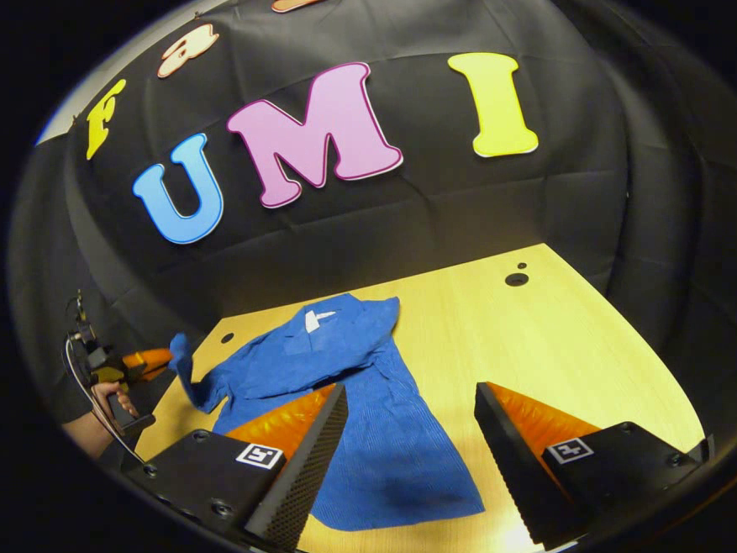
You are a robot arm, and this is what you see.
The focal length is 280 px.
Judge whether the tabletop near <559, 344> lies more than 27 inches away from the camera. Return a boolean.

false

Judge whether the garment near <357, 403> lies more than 6.4 inches away from the camera. Return a boolean.

true

Judge whether point <273, 444> lies more than 2 inches away from the camera. Return a boolean.

true

Judge whether point <505, 139> lies more than 8 inches away from the camera. Return a boolean.

true

Judge whether point <524, 192> lies more than 50 inches away from the camera. Return a boolean.

false

Judge whether point <462, 415> lies more than 20 inches away from the camera. Return a boolean.

false

Depth difference? point <587, 221> vs. point <412, 383>.

6.4 inches farther.

